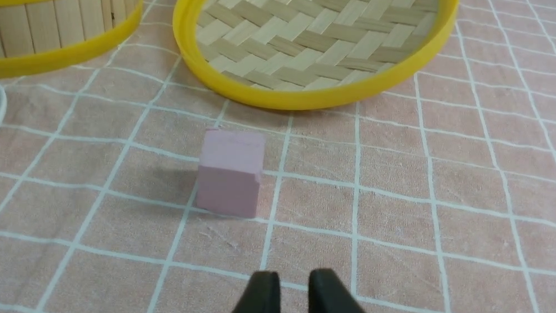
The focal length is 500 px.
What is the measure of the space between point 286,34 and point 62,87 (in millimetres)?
180

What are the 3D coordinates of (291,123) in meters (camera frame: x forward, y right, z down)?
(0.355, 0.010, -0.023)

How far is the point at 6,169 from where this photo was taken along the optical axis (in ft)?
0.949

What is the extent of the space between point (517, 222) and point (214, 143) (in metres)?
0.188

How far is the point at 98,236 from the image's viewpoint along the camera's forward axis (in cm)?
26.1

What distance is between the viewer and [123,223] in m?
0.271

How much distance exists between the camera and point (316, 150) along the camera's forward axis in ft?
1.091

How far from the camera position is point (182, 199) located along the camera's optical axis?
0.946ft

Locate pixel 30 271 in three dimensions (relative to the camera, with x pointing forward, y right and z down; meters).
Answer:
(0.240, -0.119, 0.055)

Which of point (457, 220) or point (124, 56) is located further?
point (124, 56)

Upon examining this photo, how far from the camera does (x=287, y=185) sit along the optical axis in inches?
12.09

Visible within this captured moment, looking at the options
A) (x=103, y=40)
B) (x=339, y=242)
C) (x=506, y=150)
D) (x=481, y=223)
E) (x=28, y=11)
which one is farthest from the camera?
(x=103, y=40)

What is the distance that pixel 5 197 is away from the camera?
0.275 metres

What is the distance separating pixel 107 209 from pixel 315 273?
19.3cm

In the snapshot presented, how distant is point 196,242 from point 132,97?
0.451ft

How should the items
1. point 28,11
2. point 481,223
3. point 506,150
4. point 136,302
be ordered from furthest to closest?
point 506,150 → point 28,11 → point 481,223 → point 136,302

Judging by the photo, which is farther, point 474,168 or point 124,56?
point 124,56

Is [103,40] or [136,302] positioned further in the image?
[103,40]

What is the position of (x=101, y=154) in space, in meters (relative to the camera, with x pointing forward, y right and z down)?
(0.307, -0.107, -0.001)

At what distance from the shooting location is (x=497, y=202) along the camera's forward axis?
1.042ft

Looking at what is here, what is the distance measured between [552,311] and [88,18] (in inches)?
13.74

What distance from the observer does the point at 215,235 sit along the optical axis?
0.271 metres

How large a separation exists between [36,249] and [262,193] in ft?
0.408
